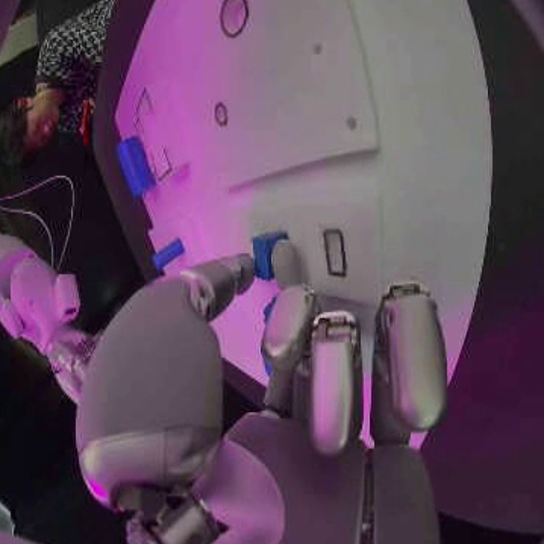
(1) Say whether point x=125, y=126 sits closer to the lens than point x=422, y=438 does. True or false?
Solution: false
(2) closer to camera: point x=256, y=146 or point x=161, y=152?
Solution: point x=256, y=146
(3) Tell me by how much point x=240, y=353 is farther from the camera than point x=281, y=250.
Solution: 17.5 cm
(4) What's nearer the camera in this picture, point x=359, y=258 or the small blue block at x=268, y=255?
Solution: point x=359, y=258
